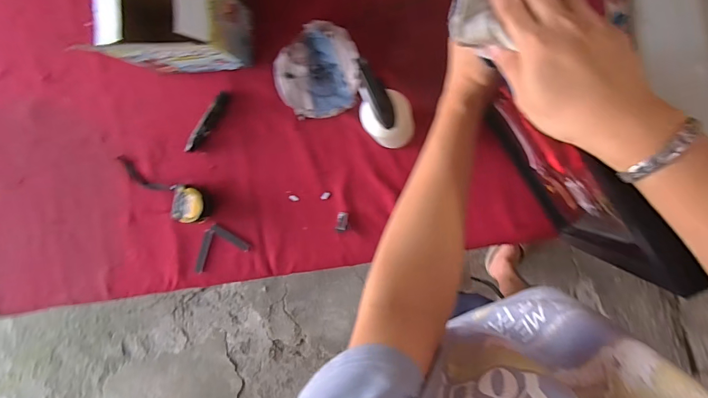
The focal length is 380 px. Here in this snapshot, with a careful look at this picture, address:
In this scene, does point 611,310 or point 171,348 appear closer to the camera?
point 611,310

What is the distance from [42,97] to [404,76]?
2.416 feet

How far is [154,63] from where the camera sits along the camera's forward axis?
2.201 ft

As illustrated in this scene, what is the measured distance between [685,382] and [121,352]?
1873mm

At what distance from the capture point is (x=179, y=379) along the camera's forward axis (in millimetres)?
1582

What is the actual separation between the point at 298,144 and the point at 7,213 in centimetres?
62.5

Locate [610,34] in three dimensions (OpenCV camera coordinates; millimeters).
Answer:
(188, -121, 282)

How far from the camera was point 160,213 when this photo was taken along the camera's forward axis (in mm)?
755

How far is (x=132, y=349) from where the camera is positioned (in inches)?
63.33

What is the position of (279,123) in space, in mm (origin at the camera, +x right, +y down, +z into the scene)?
(-138, -139, 710)

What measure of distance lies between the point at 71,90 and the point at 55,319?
4.409ft

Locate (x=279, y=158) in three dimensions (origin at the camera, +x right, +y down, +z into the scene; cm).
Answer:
(-13.7, -7.6, 71.1)

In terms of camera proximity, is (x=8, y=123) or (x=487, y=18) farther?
(x=8, y=123)

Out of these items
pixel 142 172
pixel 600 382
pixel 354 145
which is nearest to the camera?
pixel 600 382

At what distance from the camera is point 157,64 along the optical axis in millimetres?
672

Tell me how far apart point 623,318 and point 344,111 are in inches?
47.51

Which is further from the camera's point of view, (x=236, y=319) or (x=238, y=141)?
(x=236, y=319)

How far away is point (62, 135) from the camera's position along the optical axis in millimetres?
777

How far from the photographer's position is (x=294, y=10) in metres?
0.691

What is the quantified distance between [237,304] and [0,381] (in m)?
1.231

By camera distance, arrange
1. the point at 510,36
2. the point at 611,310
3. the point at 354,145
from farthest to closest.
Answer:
1. the point at 611,310
2. the point at 354,145
3. the point at 510,36

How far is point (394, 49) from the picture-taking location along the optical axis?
2.251 feet

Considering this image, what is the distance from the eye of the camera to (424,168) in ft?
1.261
